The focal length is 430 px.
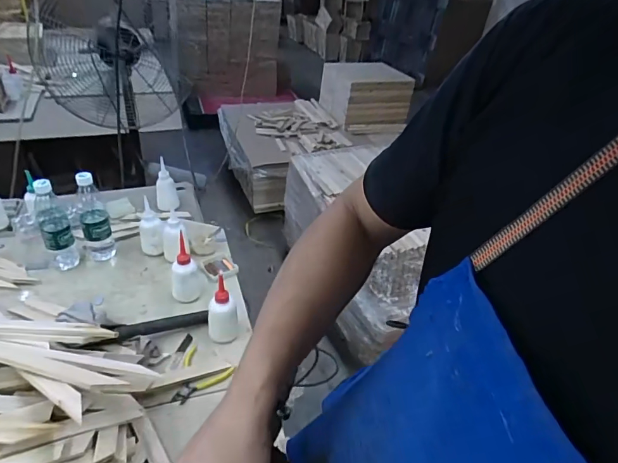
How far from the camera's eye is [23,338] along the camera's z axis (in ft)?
2.187

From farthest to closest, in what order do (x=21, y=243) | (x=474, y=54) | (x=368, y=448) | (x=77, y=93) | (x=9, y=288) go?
(x=77, y=93) > (x=21, y=243) > (x=9, y=288) > (x=368, y=448) > (x=474, y=54)

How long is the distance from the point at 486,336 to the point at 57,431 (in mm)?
605

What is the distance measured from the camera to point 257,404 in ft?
1.232

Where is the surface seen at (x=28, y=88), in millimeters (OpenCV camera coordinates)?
(-1323, -672, 2020)

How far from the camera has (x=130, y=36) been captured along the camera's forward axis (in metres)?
1.395

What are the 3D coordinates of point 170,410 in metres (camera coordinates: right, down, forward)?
(-0.246, 0.318, 0.761)

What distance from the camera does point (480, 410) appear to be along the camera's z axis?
24.5 cm

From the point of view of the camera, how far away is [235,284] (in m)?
1.029

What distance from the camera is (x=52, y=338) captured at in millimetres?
676

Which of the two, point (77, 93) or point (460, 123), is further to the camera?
point (77, 93)

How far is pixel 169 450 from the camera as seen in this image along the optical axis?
28.17 inches

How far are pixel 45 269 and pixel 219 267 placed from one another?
1.312ft

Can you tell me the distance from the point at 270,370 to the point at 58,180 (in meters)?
2.459

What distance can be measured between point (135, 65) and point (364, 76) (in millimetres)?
1368

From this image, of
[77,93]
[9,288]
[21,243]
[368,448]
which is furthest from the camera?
[77,93]

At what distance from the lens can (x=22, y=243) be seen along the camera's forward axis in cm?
110.0

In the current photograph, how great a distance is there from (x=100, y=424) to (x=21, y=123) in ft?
5.301

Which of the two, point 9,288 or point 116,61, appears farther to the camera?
point 116,61

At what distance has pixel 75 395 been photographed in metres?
0.586

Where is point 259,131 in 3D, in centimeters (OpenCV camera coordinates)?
(-27.4, -54.9, 236.3)

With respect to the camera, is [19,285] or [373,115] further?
[373,115]

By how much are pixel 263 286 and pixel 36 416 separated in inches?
60.39
